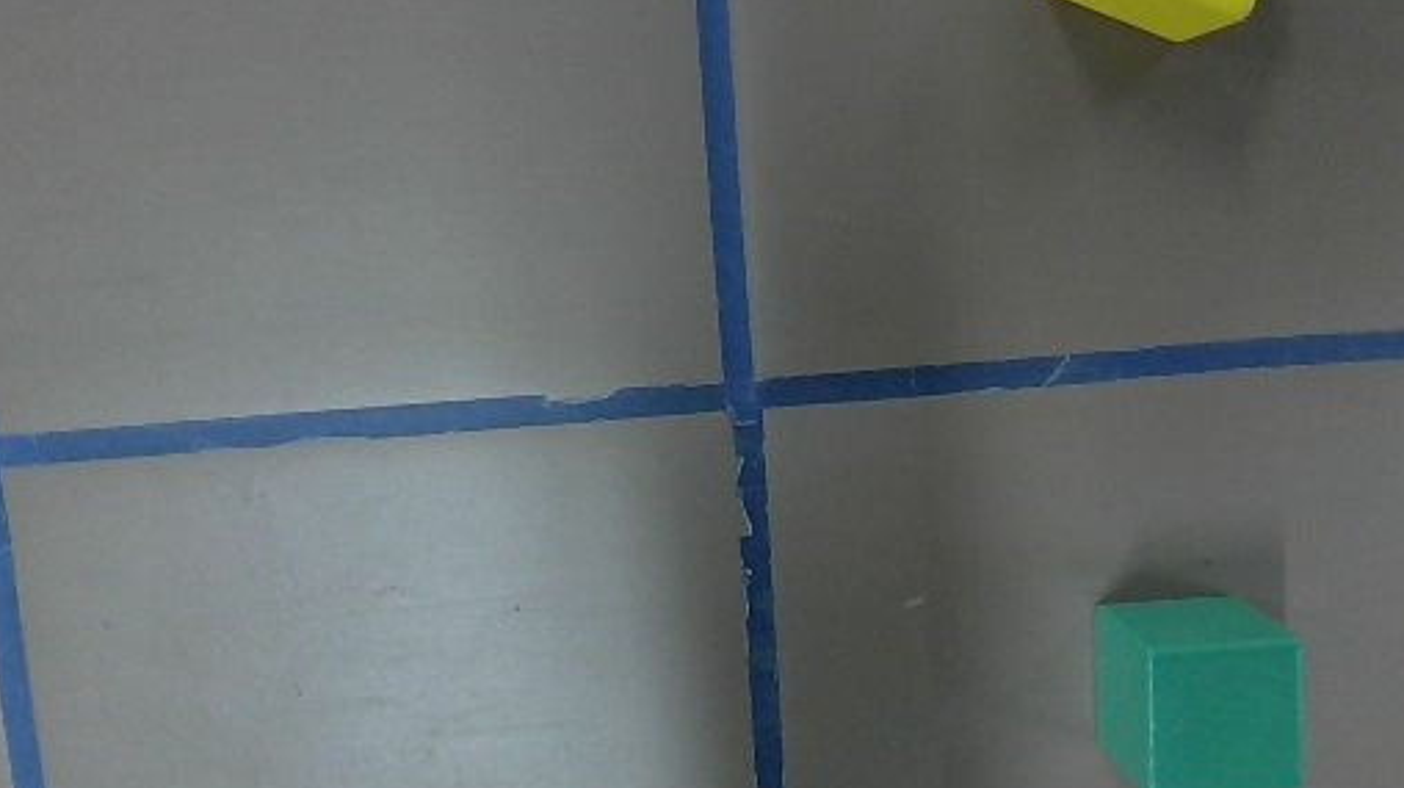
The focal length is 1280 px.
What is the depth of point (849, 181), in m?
0.404
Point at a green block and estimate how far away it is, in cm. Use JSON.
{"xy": [1198, 673], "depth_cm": 38.1}
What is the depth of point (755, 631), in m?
0.422
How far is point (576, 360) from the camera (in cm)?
40.6
